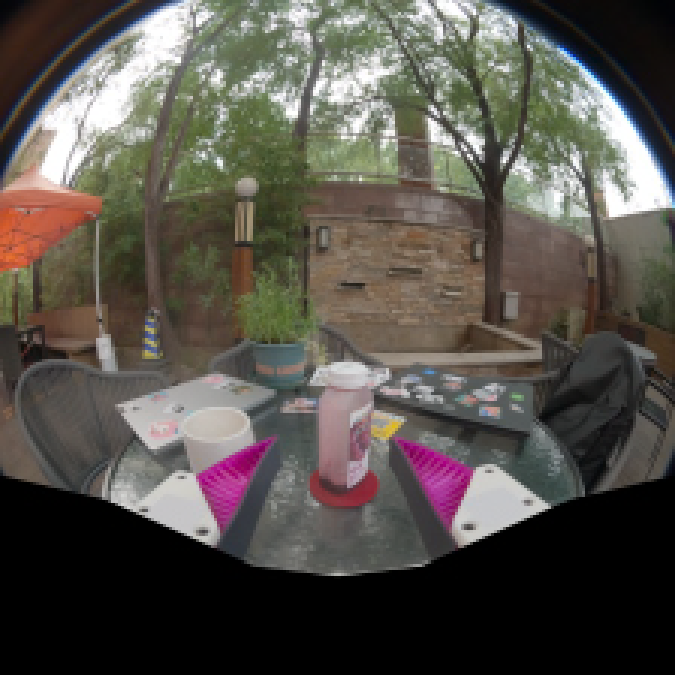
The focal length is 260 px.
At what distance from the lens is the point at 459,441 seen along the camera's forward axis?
0.396 metres

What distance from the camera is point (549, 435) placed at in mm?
353

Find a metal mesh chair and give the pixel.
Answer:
(67, 417)

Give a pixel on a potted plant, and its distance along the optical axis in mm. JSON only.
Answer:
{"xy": [278, 326], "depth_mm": 594}

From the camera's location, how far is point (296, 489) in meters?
0.294

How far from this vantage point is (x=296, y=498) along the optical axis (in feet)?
0.907

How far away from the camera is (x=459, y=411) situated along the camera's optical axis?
466mm

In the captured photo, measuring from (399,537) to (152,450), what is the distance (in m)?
0.359

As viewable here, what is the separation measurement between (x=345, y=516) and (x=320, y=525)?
1.22 inches

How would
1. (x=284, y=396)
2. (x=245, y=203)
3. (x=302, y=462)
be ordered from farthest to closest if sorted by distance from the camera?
(x=245, y=203) → (x=284, y=396) → (x=302, y=462)

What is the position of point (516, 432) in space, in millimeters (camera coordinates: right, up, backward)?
(339, -184, -392)

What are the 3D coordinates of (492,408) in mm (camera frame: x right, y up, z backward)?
(319, -150, -465)

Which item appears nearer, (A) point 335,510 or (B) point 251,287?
(A) point 335,510

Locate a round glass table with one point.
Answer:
[302,498]

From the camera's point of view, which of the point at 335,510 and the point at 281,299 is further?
the point at 281,299

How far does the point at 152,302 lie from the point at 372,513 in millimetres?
3232

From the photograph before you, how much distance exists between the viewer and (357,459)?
28.5 cm

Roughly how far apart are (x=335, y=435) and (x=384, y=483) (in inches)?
4.68

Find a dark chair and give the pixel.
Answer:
(592, 402)

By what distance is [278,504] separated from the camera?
0.263 metres

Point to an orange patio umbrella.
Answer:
(37, 218)

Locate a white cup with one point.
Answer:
(218, 435)

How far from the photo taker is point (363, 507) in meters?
0.266
